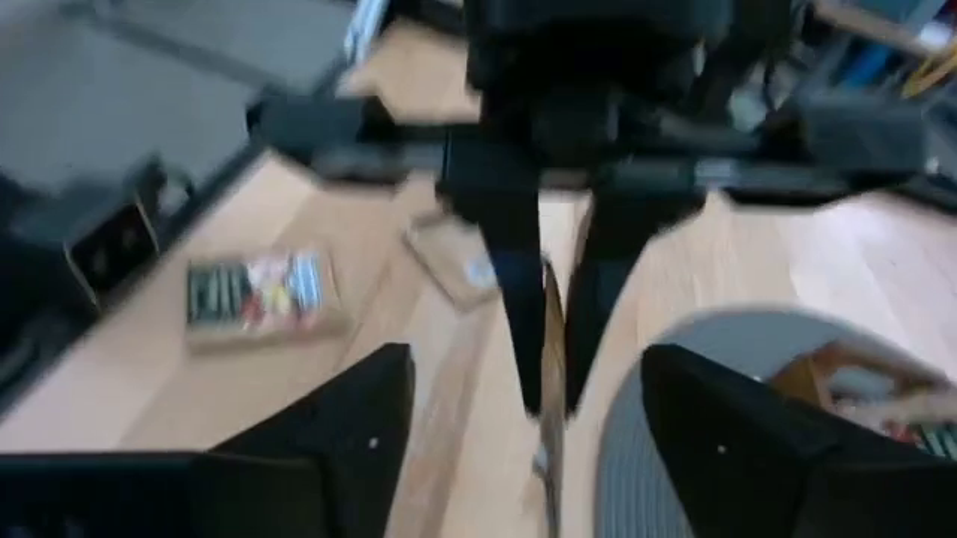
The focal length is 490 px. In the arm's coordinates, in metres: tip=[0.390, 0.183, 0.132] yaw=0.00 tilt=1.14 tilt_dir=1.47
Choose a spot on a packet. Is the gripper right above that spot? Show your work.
Packet: pixel (552, 359)
Spot straight below the gripper: (435, 534)
Gap right in the image ≈ 0.017 m
Gap up in the image ≈ 0.019 m
Image right, in the arm's axes = (cos(yaw), sin(yaw)) = (cos(0.00), sin(0.00)) = (1.000, 0.000)
Image up, in the arm's axes = (-sin(yaw), cos(yaw)) = (0.000, 1.000)
Move = gap right × image right + gap up × image up = 0.017 × (1.000, 0.000) + 0.019 × (0.000, 1.000) = (0.017, 0.019) m
New position = tip + move = (0.390, 0.183) + (0.017, 0.019) = (0.407, 0.202) m
Length of the move = √(0.017² + 0.019²) = 0.025 m
Lined up (within 0.02 m)? 0.025 ≥ 0.02, so no
